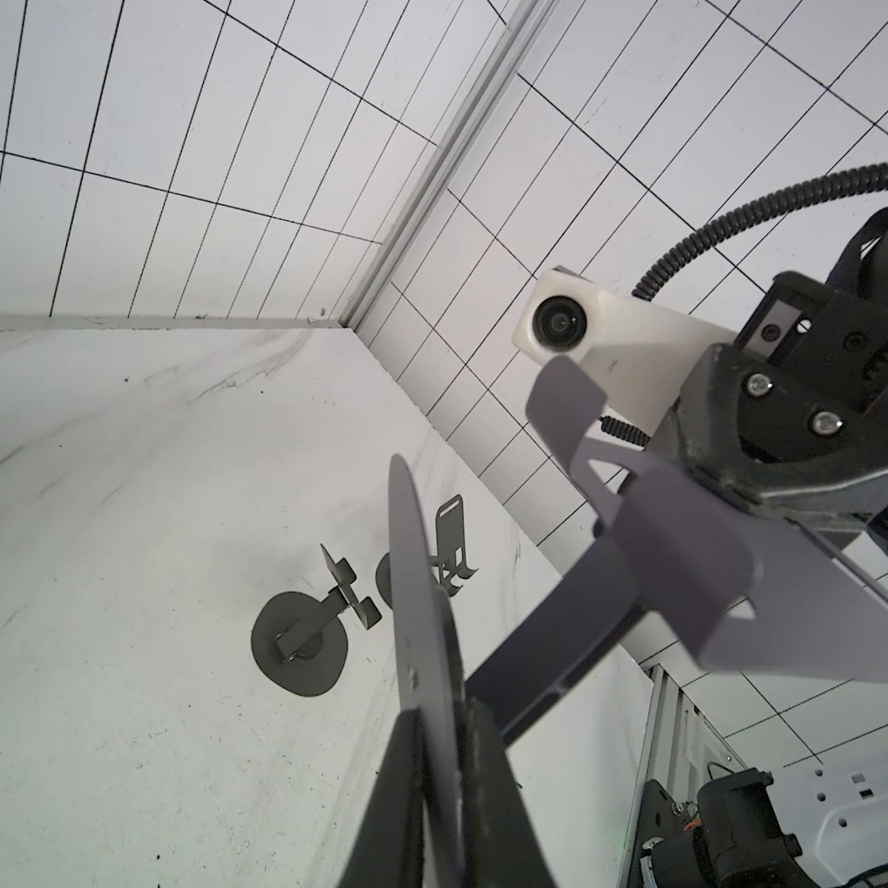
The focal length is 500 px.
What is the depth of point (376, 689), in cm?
43.3
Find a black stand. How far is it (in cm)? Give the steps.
Pixel: (298, 633)
Edges: (273, 681), (353, 570)
Span in the image = sqrt((353 - 273)**2 + (681 - 570)**2) = 137 px
Real span ~ 10.2 cm
Distance from the camera = focal length * real span / span in the image = 500 * 10.2 / 137 = 37.2 cm
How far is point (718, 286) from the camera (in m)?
0.61
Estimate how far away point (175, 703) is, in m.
0.34
